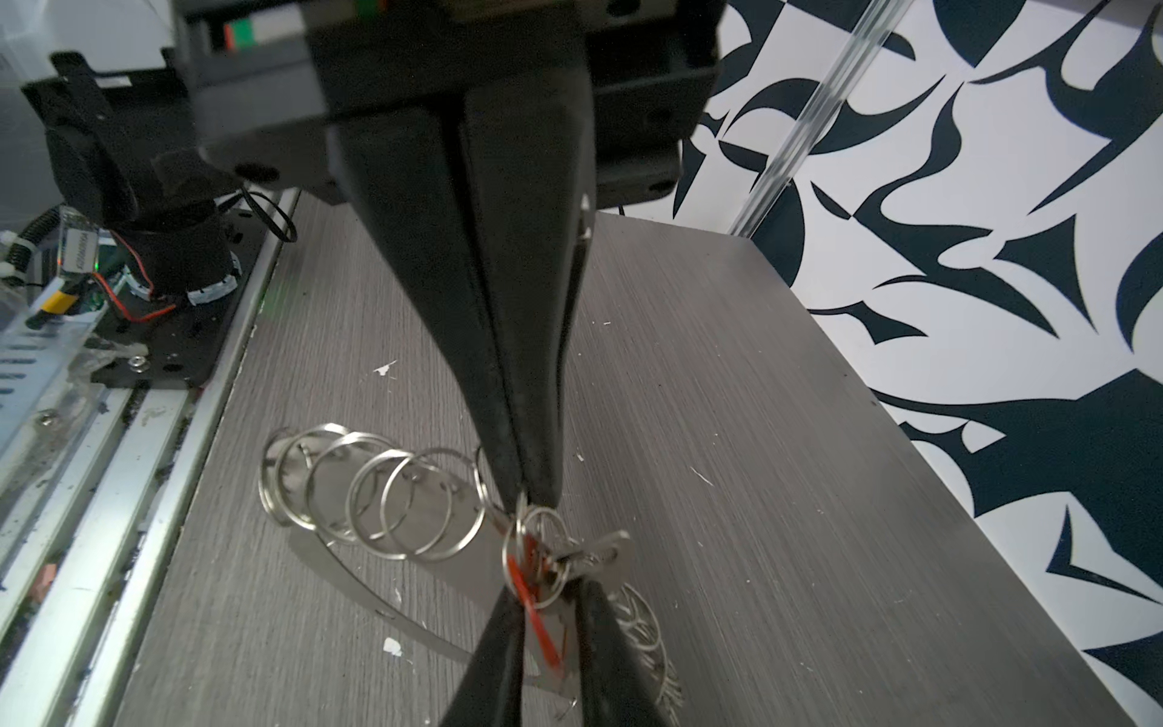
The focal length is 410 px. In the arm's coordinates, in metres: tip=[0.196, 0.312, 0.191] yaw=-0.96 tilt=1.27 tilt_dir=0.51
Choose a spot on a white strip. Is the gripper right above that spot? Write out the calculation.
White strip: pixel (147, 448)
Spot straight below the gripper: (453, 716)
Error right in the picture ≈ -0.208 m
Error up in the picture ≈ 0.118 m
Picture right, in the arm's axes = (cos(yaw), sin(yaw)) = (cos(-0.96), sin(-0.96)) = (0.574, -0.819)
Picture up, in the arm's axes = (-sin(yaw), cos(yaw)) = (0.819, 0.574)
Move = error right × picture right + error up × picture up = -0.208 × (0.574, -0.819) + 0.118 × (0.819, 0.574) = (-0.023, 0.238) m
New position = tip + move = (0.196, 0.312) + (-0.023, 0.238) = (0.173, 0.550) m
Length of the move = √((-0.023)² + 0.238²) = 0.239 m
Lined up (within 0.02 m)? 0.239 ≥ 0.02, so no
